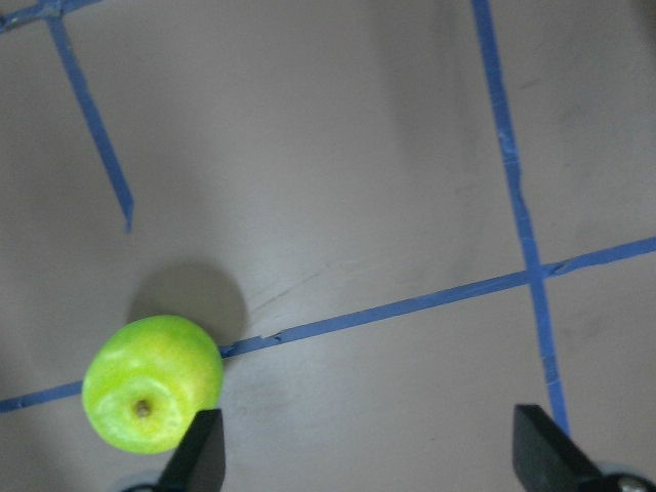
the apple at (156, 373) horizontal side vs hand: Left.
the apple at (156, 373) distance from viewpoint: 11 inches.
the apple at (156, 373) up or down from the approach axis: Down.
